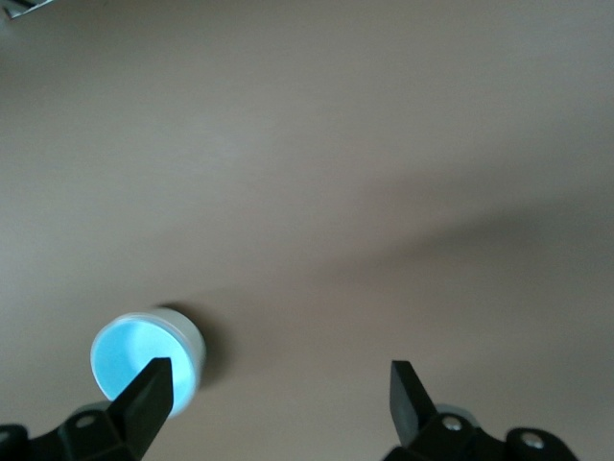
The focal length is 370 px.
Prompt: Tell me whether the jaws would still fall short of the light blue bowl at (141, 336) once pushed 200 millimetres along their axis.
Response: yes

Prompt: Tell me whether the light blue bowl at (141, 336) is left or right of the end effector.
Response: For the light blue bowl at (141, 336), it's left.

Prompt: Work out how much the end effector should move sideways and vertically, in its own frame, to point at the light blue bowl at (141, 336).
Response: Move 189 millimetres to the left and 98 millimetres down.

